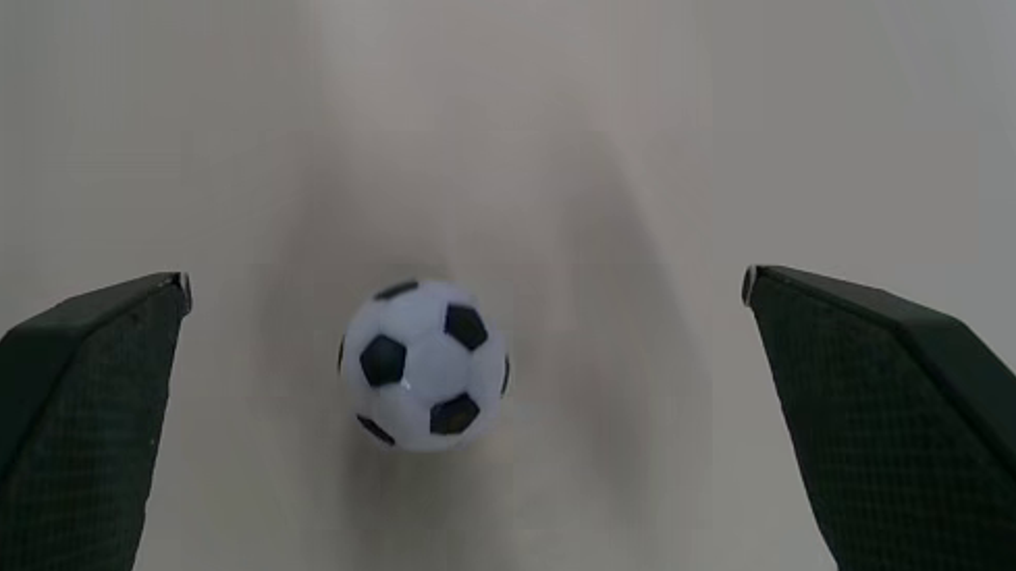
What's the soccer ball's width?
2.4 cm
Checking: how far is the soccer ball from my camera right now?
11.6 cm
